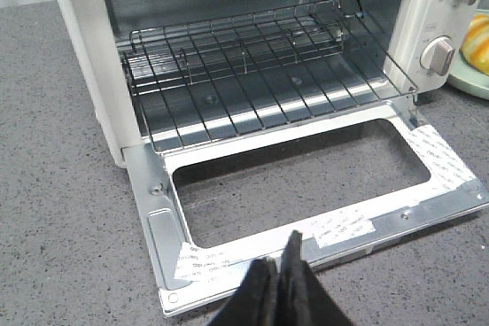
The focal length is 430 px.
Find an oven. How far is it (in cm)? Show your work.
Pixel: (259, 120)
Endpoints: (113, 158), (454, 52)
Size in pixels = sqrt((454 - 113)^2 + (158 - 52)^2) = 357 px
Actual size ≈ 33.3 cm
Depth = focal length * actual size / size in pixels = 430 * 33.3 / 357 = 40.1 cm
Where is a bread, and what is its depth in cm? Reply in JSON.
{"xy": [483, 49], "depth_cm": 53.7}
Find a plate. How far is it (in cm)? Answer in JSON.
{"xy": [469, 80], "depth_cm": 54.1}
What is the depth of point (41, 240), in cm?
36.8
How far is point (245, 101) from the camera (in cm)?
43.3
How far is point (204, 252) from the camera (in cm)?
32.7
